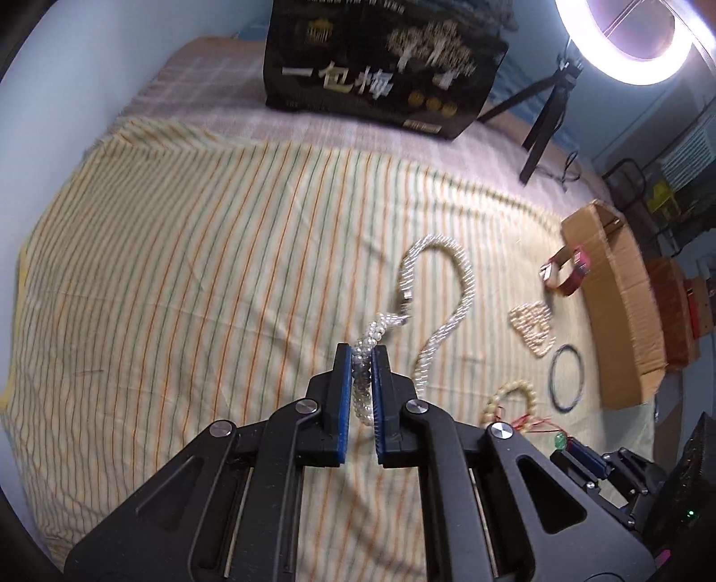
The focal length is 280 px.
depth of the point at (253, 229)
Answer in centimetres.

Depth: 18.1 centimetres.

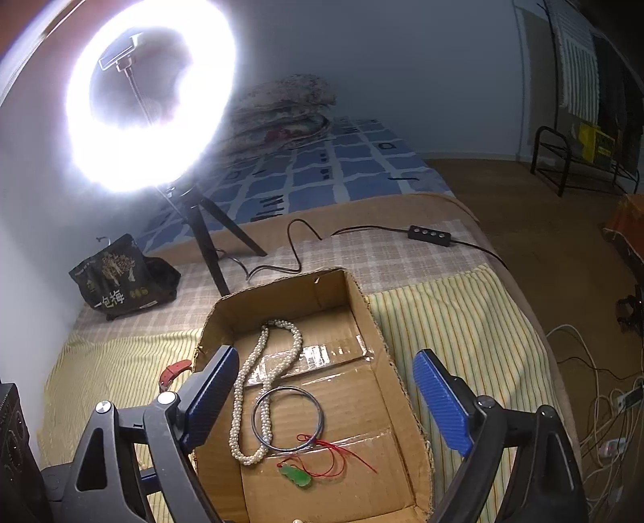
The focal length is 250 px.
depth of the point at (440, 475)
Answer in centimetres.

Depth: 14.9 centimetres.

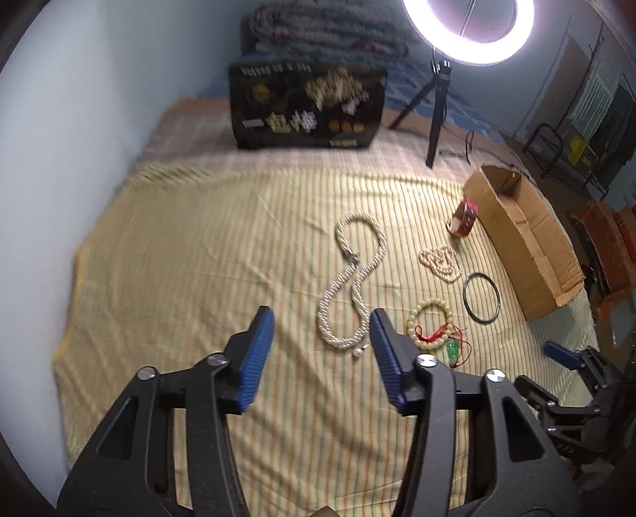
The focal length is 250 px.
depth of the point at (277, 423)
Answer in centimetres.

Depth: 17.6 centimetres.

